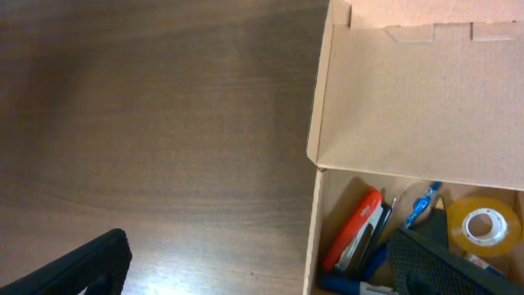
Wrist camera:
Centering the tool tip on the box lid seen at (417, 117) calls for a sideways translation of 12.2 cm right.
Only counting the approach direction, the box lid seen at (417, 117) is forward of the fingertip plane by 12.5 cm.
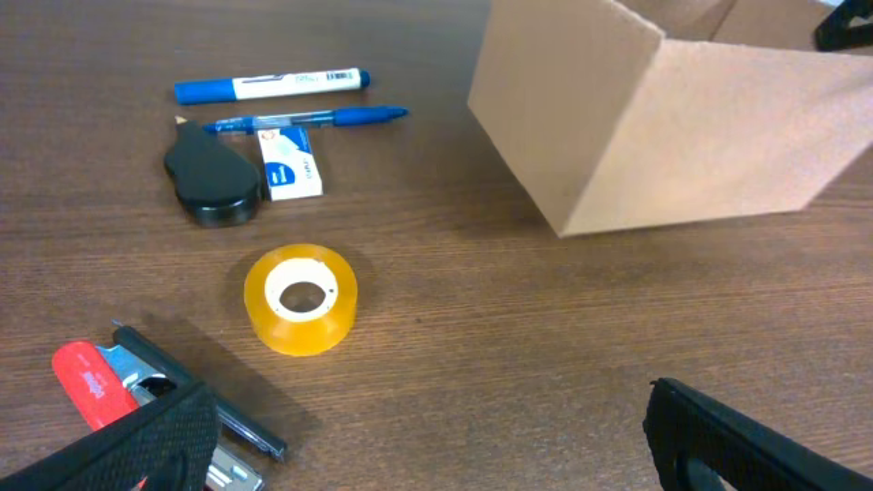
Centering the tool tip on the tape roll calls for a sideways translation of 6.3 cm left.
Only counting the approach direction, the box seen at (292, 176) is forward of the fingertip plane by 18.8 cm.
